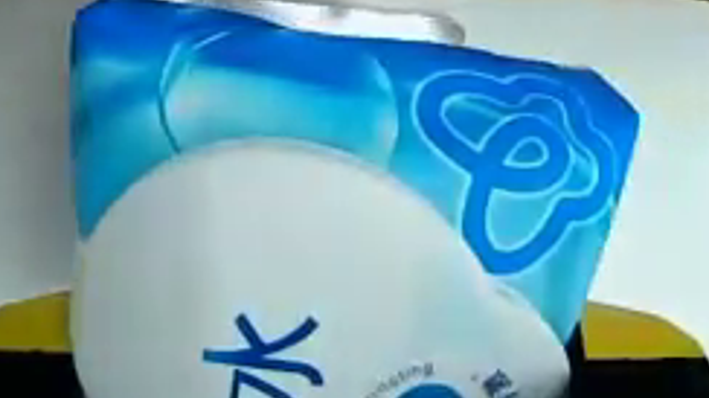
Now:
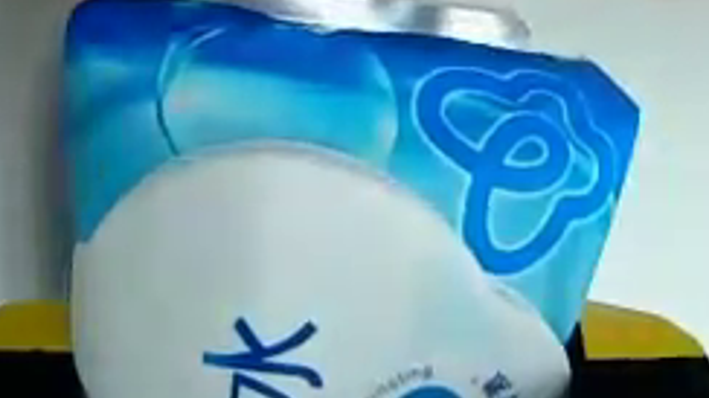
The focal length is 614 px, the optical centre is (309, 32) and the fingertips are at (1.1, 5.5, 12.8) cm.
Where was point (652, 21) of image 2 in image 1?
[576, 25]
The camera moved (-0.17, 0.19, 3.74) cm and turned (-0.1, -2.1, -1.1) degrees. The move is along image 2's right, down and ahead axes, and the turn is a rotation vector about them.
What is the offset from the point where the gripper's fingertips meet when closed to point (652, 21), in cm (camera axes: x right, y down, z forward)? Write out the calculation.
Match in image 1: (576, 25)
Lens distortion: too large to triangulate
Depth by eye ≈ 18.2 cm
Right of the camera ≈ 11.4 cm
Down from the camera ≈ -0.4 cm
From the fingertips = (right, down, depth) - fingertips = (11.4, -0.4, 18.2) - (1.1, 5.5, 12.8) = (10.3, -5.9, 5.4) cm
Is that point where the fingertips would close? no
